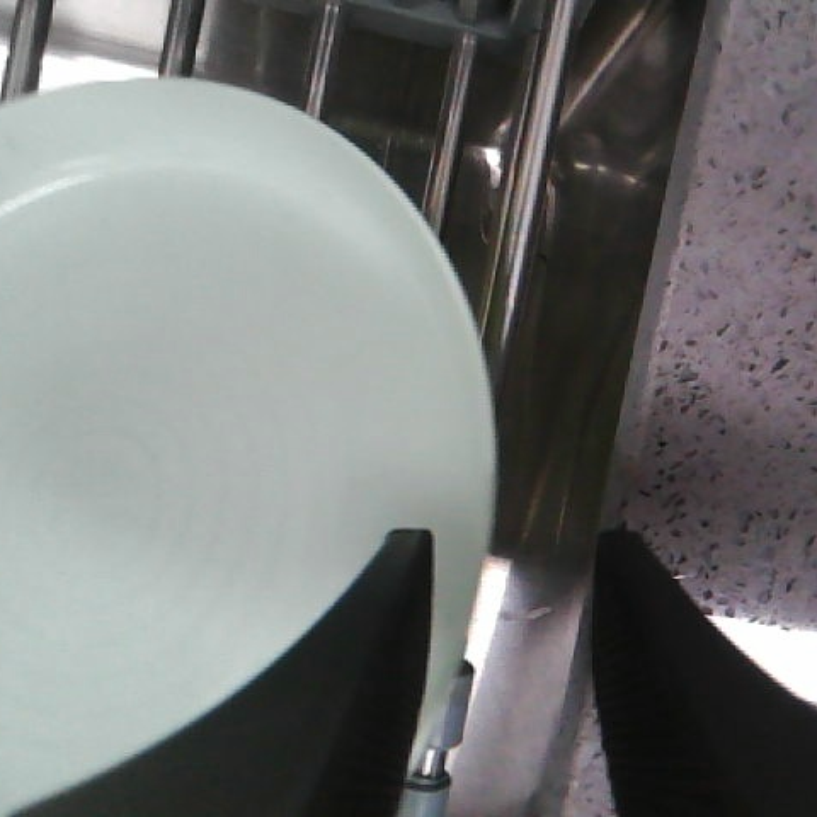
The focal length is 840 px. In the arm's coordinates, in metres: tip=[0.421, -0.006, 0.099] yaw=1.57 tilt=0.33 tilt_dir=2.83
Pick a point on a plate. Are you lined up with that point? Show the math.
Plate: at (230, 373)
Where the gripper would land: (491, 530)
Gap right in the image ≈ -0.052 m
Gap up in the image ≈ 0.029 m
Image right, in the arm's axes = (cos(yaw), sin(yaw)) = (cos(1.57), sin(1.57)) = (0.001, 1.000)
Image up, in the arm's axes = (-sin(yaw), cos(yaw)) = (-1.000, 0.001)
Move = gap right × image right + gap up × image up = -0.052 × (0.001, 1.000) + 0.029 × (-1.000, 0.001) = (-0.029, -0.052) m
Target = tip + move = (0.421, -0.006) + (-0.029, -0.052) = (0.392, -0.058) m
Distance to move = √((-0.029)² + (-0.052)²) = 0.060 m
Lined up (within 0.02 m)? 0.060 ≥ 0.02, so no
